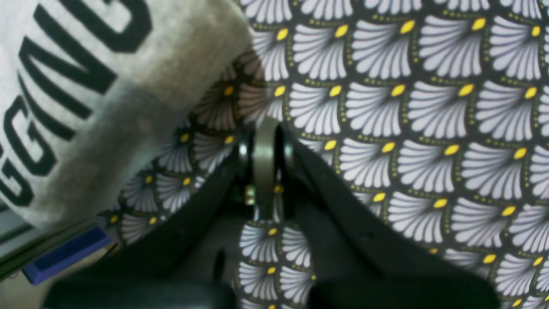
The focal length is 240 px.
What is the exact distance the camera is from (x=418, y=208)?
119 millimetres

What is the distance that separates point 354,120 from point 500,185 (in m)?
0.07

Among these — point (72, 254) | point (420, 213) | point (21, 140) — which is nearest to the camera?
point (21, 140)

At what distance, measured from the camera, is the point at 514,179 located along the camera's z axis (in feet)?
0.35

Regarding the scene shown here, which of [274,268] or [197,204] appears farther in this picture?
[274,268]

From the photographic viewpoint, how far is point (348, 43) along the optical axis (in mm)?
110

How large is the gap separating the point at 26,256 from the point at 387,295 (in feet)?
1.13

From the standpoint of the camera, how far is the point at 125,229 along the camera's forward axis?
16.0 centimetres

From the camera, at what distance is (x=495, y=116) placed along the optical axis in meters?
0.10

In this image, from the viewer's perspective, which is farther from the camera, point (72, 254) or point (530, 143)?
point (72, 254)

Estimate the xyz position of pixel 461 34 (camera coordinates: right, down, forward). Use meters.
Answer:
(0.080, -0.052, 0.100)

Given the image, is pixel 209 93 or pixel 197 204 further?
pixel 209 93

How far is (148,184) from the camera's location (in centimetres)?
15.0

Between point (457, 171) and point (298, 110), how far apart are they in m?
0.08

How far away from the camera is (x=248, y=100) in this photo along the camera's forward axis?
126mm

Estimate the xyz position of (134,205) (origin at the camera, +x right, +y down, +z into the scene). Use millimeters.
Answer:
(-94, 34, 156)

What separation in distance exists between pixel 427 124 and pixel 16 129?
180mm

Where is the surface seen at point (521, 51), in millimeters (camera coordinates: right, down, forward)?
(103, -44, 97)

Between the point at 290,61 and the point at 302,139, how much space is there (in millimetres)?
39

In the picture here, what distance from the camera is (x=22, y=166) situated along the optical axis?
3.90 inches

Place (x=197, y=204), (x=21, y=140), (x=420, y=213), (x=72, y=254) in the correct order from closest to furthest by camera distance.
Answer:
(x=197, y=204) < (x=21, y=140) < (x=420, y=213) < (x=72, y=254)

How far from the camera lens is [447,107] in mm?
107

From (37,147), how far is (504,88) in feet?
0.65
